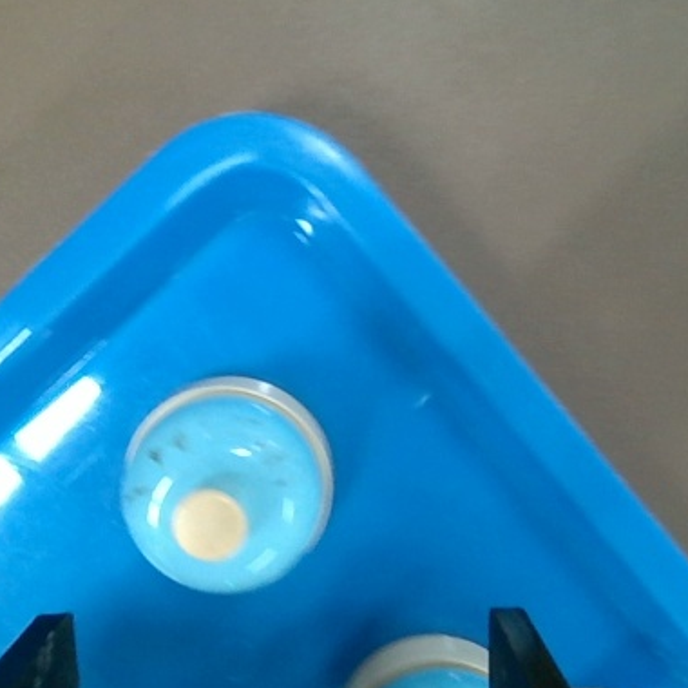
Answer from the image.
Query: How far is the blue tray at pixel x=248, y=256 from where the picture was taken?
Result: 21.5 centimeters.
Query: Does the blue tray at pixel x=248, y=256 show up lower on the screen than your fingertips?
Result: No.
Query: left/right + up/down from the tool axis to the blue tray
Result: 1.3 centimeters left, then 8.8 centimeters up.
